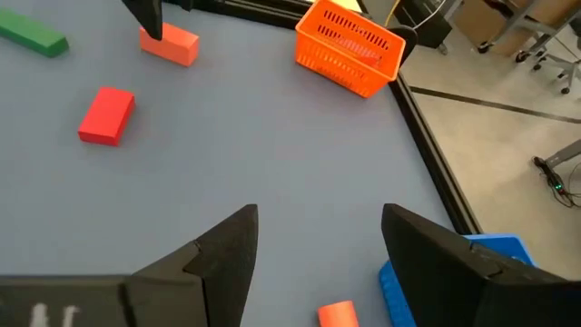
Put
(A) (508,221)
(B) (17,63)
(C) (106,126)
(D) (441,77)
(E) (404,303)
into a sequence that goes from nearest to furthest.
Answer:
1. (E) (404,303)
2. (C) (106,126)
3. (B) (17,63)
4. (A) (508,221)
5. (D) (441,77)

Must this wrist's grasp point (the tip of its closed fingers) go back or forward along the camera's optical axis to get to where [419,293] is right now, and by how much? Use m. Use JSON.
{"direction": "back", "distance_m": 0.029}

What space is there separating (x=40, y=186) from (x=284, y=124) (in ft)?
0.779

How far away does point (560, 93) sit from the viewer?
304.9cm

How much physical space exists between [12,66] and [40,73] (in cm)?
2.3

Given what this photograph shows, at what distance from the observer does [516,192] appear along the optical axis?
1851 millimetres

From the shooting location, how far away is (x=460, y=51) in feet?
9.343

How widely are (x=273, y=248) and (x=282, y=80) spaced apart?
23.4 cm

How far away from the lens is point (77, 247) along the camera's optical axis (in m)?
0.216

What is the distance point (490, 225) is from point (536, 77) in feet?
8.120

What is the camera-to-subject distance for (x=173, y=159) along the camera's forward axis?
282 millimetres

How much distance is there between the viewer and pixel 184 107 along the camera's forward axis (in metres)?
0.321

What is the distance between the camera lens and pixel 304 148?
344 mm

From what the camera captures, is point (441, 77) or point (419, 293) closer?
point (419, 293)

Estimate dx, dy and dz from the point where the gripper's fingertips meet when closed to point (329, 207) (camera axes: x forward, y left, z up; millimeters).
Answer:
(199, -29, -26)

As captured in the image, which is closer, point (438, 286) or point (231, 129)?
point (438, 286)

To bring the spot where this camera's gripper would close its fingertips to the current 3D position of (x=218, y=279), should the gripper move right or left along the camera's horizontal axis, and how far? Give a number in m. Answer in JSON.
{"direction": "left", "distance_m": 0.027}

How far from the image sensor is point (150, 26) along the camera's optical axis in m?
0.283

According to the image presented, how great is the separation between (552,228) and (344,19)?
2074 millimetres

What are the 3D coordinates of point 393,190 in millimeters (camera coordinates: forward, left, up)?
(351, -122, -30)

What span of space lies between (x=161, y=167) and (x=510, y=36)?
3.701 m

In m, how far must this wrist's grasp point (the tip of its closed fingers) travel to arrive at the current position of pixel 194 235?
0.172

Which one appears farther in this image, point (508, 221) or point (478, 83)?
point (478, 83)

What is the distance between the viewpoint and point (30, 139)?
0.818 ft

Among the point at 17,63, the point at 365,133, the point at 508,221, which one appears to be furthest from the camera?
the point at 508,221

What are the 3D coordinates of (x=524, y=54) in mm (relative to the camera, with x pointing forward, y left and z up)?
(3103, -2485, 1184)

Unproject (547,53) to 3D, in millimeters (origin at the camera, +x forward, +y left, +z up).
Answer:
(3211, -2829, 1234)
